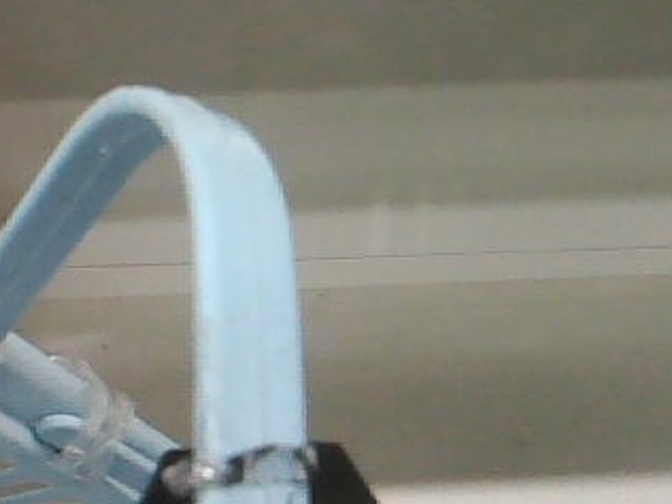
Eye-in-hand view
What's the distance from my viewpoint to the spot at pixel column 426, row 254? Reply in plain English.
I'd estimate 26.1 inches.
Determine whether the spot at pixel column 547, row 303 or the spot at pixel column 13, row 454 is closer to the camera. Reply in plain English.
the spot at pixel column 13, row 454
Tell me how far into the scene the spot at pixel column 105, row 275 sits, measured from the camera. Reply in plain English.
Its depth is about 24.4 inches.
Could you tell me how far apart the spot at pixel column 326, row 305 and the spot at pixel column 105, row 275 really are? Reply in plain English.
Somewhere around 5.3 inches.
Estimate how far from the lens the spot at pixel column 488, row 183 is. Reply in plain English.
Roughly 25.5 inches.
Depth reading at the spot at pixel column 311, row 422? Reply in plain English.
19.9 inches, roughly.
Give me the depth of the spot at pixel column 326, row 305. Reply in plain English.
Estimated at 24.3 inches.
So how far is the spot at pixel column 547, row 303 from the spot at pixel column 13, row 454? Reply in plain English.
I get 18.9 inches.
